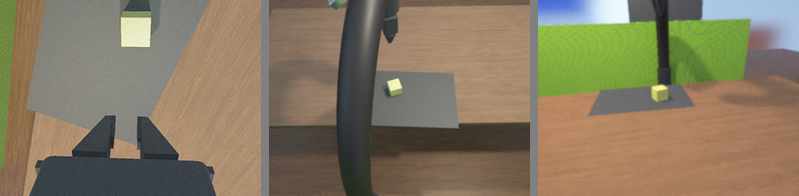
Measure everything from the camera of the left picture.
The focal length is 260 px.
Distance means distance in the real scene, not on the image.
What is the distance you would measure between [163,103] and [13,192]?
5.392ft

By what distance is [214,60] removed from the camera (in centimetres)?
51.6

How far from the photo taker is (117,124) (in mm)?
609

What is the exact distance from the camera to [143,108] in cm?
58.2

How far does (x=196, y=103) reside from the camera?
1.863ft

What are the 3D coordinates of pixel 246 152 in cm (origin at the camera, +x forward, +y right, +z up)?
(62.9, 28.2, -13.3)

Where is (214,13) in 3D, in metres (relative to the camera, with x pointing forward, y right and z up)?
(0.471, 0.153, 0.154)

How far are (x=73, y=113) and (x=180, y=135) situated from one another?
260mm

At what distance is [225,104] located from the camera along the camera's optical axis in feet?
1.853

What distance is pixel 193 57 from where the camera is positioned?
51.6 cm

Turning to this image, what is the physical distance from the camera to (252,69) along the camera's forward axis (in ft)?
1.709

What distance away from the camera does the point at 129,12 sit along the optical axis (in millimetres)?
469

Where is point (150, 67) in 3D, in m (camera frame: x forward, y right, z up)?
(0.532, 0.042, 0.062)

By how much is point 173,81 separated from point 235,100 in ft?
0.461

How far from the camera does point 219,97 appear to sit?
557 millimetres
